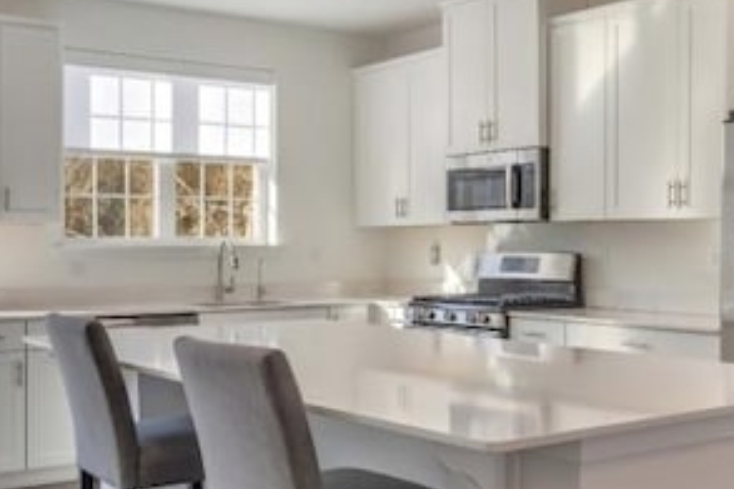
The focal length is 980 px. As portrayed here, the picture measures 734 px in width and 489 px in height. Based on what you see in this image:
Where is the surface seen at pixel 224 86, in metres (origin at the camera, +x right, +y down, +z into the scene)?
(-0.89, -0.98, 6.04)

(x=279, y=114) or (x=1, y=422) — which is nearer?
(x=1, y=422)

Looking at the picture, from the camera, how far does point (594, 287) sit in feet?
18.0

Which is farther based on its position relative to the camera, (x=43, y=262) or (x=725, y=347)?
(x=43, y=262)

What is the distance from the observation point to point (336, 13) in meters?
6.01

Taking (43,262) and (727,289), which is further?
(43,262)

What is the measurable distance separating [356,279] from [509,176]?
1.67 metres

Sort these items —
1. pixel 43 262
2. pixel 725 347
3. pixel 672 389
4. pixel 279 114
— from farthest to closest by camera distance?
1. pixel 279 114
2. pixel 43 262
3. pixel 725 347
4. pixel 672 389

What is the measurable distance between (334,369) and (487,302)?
2728 mm

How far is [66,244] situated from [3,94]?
933mm

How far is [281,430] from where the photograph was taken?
2.01 metres

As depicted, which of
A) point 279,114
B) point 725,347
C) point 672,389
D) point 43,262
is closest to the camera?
point 672,389

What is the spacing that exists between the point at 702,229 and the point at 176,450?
3.10 m

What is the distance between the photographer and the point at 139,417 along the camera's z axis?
11.3 ft

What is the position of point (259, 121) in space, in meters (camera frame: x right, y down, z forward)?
(-0.69, -0.78, 6.20)

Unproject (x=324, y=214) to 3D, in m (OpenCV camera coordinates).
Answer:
(-0.29, -0.20, 6.49)

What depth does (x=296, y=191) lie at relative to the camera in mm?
6347

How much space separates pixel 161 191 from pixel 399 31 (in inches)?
77.3

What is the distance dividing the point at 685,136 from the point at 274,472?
3.23 metres

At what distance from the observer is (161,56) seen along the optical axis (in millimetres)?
5713

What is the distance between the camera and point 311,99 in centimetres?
641

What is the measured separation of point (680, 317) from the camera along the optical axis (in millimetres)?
4813

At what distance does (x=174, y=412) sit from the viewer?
3.40 metres
